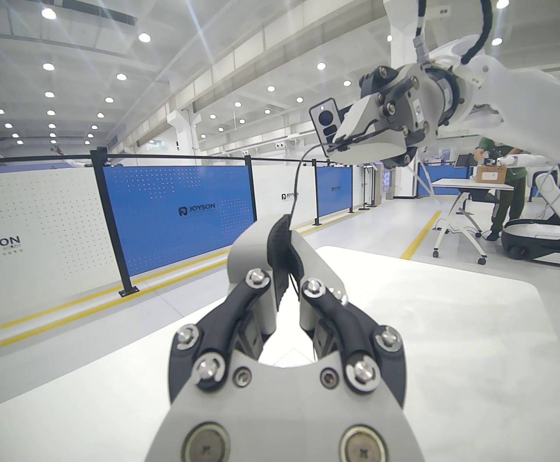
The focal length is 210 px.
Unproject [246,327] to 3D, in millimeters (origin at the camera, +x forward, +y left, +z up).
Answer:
(81, 15, -38)

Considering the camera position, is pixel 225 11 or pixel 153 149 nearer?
pixel 225 11

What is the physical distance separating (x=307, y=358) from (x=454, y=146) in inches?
233.99

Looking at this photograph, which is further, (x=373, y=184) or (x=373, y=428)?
(x=373, y=184)

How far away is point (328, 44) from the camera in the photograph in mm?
3850

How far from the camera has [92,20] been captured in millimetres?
2646

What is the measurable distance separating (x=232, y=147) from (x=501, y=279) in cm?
585.6

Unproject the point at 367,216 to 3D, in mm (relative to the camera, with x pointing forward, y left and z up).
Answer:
(3774, -1484, 268)

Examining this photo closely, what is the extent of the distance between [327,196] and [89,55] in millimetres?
4748

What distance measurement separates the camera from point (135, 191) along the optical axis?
5.468ft

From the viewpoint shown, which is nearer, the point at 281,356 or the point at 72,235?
the point at 281,356

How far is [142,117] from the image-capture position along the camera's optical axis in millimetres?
5077

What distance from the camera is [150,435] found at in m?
0.214

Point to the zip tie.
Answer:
[295, 197]

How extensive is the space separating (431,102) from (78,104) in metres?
6.786

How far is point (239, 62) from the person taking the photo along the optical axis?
13.045ft

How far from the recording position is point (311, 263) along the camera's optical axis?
0.104 m

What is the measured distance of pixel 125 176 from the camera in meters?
1.606
